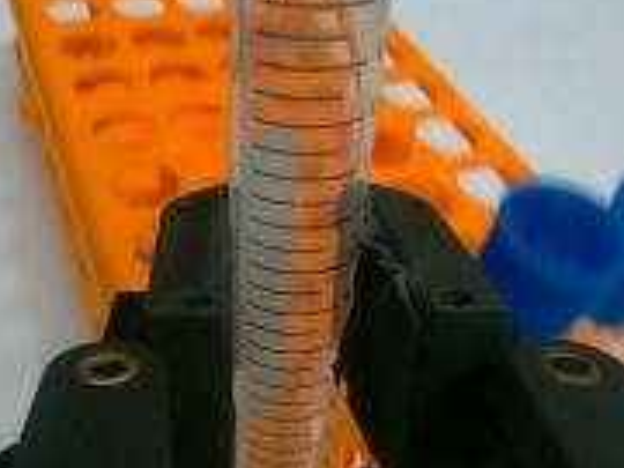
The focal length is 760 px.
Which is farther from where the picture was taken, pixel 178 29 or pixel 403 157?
pixel 178 29

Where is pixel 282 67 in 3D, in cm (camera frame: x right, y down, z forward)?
(-0.3, -1.6, 7.3)

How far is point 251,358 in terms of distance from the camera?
0.300 ft

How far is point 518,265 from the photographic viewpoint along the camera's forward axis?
0.077 meters

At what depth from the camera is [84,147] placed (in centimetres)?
19.4

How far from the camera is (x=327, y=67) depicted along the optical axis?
0.240 feet

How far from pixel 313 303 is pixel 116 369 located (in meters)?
0.025

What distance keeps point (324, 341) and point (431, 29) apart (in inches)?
12.07

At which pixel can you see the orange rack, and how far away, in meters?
(95, 105), 0.207 meters

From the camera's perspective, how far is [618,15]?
1.350 feet

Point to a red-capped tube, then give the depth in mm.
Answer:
(296, 240), 83 mm

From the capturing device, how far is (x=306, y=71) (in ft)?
0.239

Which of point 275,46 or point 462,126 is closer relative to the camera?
point 275,46

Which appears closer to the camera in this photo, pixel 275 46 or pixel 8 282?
pixel 275 46

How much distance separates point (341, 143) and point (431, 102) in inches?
6.77

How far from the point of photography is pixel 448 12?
385 millimetres

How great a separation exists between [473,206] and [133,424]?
154 mm

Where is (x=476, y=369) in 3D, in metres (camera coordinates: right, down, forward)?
(0.016, 0.014, 0.078)

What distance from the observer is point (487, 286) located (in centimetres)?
8.1
